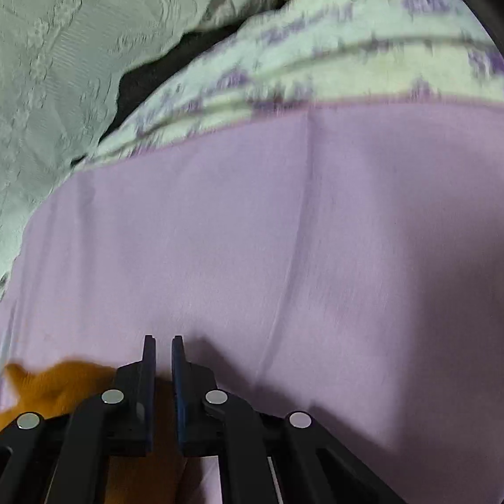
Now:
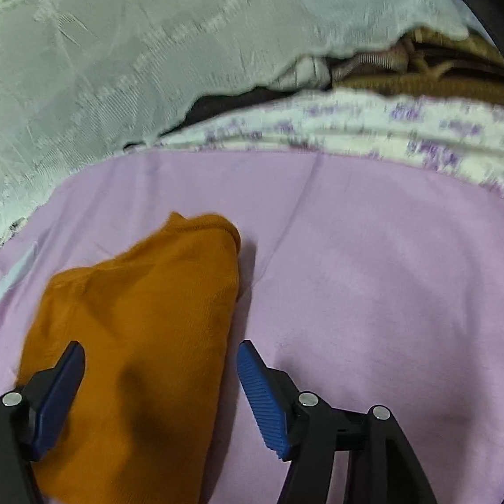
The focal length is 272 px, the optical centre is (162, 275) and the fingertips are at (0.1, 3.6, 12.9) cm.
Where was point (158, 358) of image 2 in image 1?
out of view
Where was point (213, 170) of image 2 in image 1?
[149, 186]
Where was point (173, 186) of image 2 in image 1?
[108, 225]
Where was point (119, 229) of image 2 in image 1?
[63, 303]
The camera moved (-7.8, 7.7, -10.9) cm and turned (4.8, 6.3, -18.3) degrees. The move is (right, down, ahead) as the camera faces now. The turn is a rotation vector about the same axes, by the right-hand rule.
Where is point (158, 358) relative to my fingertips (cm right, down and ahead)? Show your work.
Same point in image 1: out of view, so can't triangulate
Depth ~ 14.6 cm
Right of the camera = (x - centre x) * depth / focal length = (158 - 162) * 14.6 / 272 = -0.2 cm
Down from the camera = (y - centre y) * depth / focal length = (358 - 275) * 14.6 / 272 = 4.5 cm
Offset = (right, down, depth) - fingertips = (-0.2, 4.5, 14.6) - (0.1, 3.6, 12.9) = (-0.3, 0.9, 1.7) cm
Between the fingers? maybe
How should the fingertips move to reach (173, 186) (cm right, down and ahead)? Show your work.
Same point in image 1: (108, 225)
Lens distortion: small
Without the rotation = (108, 225) rotated by (-4.8, -6.3, 18.3) degrees = (93, 228)
Disparity in x = 93 - 173 = -80 px
Pixels from centre = 93 - 162 = -69 px
Depth = (focal length * move right - pixels from centre * move ahead) / disparity = (272 * (-7.8) - (-69) * (-10.9)) / (-80) = (-2121.6 - 752.1) / (-80) = -2873.7 / (-80) = 35.9 cm
Right of the camera ~ 1.5 cm
Down from the camera ~ -12.1 cm
Offset = (right, down, depth) - fingertips = (1.5, -12.1, 35.9) - (0.1, 3.6, 12.9) = (1.4, -15.7, 23.0) cm
Between the fingers? no
